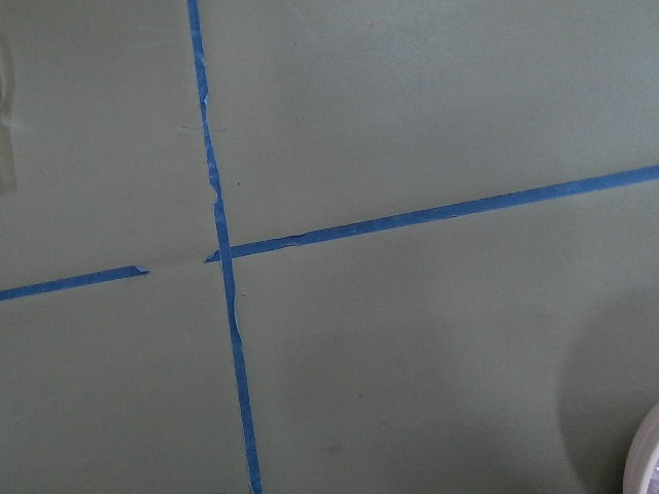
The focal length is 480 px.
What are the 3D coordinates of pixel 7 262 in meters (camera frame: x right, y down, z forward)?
(-0.311, 0.017, 0.457)

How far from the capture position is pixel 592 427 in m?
0.34

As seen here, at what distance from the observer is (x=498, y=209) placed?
0.37 meters

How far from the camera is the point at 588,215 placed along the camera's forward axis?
0.35 metres

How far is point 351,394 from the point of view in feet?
1.25

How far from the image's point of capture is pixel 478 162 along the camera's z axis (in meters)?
0.37

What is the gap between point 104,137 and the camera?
443 mm

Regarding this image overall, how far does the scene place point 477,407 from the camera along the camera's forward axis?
1.189 ft

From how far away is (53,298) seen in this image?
0.44 m

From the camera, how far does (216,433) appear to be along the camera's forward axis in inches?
15.86

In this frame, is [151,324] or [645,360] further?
[151,324]

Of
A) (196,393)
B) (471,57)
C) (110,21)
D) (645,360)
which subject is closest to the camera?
(645,360)

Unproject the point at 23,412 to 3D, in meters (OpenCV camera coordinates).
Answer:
(-0.288, 0.156, 0.443)

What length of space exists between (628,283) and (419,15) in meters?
0.26

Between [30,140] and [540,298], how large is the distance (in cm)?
48.1

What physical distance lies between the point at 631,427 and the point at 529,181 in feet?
0.63

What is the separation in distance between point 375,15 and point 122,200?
10.83 inches

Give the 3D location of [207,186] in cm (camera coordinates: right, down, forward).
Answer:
(-10.8, -5.2, 41.8)

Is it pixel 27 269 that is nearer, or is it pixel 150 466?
pixel 150 466

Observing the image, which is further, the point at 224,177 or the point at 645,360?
the point at 224,177

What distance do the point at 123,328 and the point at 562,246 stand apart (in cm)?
37.4

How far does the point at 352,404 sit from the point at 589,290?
200 millimetres

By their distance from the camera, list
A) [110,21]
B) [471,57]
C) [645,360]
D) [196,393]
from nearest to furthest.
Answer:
1. [645,360]
2. [471,57]
3. [196,393]
4. [110,21]
